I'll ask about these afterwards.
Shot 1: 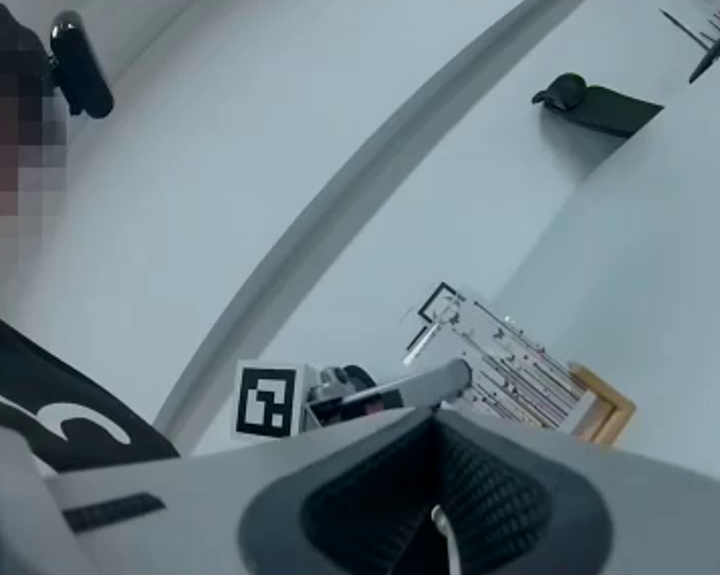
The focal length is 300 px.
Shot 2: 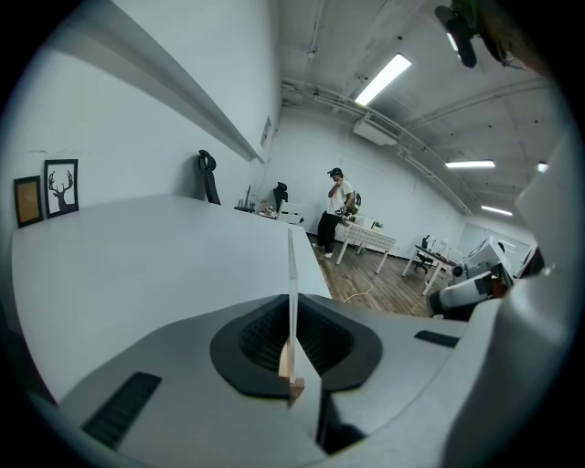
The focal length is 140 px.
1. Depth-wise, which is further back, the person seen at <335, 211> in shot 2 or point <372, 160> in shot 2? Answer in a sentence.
Between the person seen at <335, 211> in shot 2 and point <372, 160> in shot 2, the object deeper in the scene is point <372, 160> in shot 2.
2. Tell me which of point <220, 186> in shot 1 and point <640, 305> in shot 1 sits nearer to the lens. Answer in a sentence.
Of the two, point <220, 186> in shot 1 and point <640, 305> in shot 1, the one nearest the camera is point <640, 305> in shot 1.
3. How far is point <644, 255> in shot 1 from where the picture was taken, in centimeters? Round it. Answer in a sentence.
Looking through the camera, point <644, 255> in shot 1 is about 29 centimetres away.
